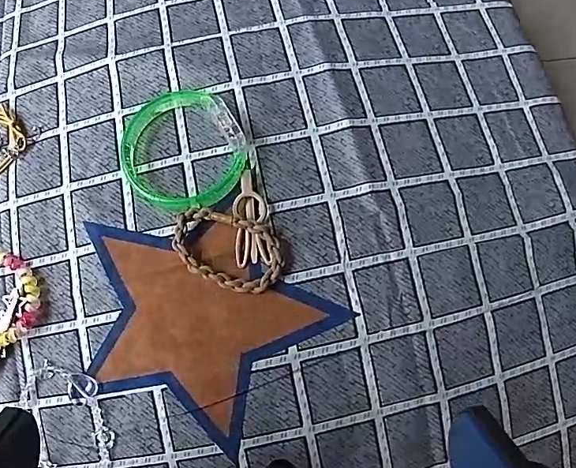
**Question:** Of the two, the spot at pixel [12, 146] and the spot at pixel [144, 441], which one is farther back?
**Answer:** spot at pixel [12, 146]

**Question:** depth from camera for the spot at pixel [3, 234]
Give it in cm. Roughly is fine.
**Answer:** 28

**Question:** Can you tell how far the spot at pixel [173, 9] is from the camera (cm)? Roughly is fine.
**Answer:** 32

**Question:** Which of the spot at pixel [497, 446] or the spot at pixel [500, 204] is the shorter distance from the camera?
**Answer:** spot at pixel [497, 446]

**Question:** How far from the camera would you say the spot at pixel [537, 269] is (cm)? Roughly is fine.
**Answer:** 28

